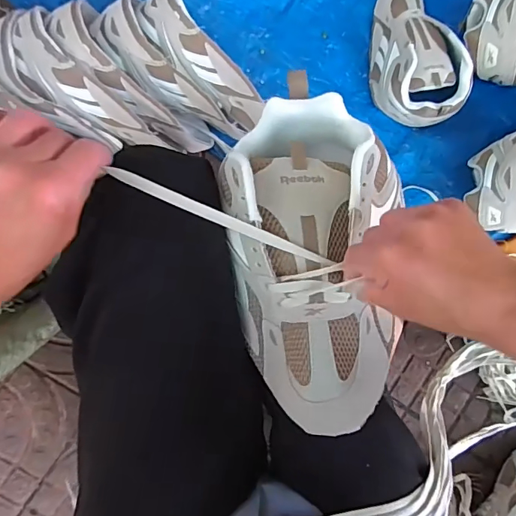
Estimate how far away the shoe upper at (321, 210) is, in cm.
33.8
